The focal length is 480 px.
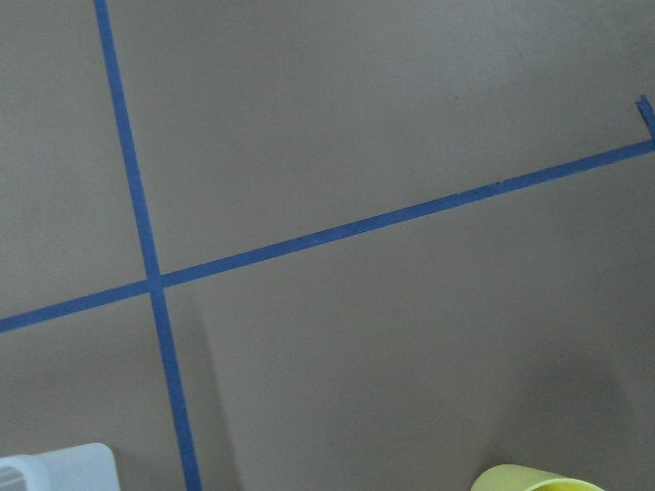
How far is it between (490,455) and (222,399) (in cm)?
18.1

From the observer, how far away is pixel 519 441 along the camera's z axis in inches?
12.41

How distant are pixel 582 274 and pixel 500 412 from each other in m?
0.11

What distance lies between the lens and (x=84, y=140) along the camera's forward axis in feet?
1.15

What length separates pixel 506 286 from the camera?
0.33 meters

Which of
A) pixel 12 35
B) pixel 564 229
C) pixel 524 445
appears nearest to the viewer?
pixel 524 445

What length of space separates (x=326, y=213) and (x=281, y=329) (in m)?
0.09

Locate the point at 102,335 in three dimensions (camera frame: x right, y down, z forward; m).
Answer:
(-0.154, 0.059, 0.325)

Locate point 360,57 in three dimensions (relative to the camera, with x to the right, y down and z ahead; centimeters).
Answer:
(2.5, -14.7, 36.6)

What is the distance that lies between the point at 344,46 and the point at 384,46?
31 mm

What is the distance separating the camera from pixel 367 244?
33.9cm

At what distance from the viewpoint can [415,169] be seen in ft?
1.15

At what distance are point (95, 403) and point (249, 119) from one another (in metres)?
0.23

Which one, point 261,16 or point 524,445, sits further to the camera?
point 261,16

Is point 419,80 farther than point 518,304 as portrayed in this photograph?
Yes

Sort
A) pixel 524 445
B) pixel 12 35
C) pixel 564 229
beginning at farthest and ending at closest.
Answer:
pixel 12 35
pixel 564 229
pixel 524 445

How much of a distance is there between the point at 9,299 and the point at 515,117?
38.6cm

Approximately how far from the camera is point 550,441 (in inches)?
12.41

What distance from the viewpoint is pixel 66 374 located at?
31.9 cm

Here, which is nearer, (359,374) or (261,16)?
(359,374)

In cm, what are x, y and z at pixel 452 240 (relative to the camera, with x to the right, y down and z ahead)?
(8.9, -0.5, 34.0)

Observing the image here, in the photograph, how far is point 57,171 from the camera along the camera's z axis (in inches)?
13.62

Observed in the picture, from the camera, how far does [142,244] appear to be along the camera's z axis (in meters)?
0.34
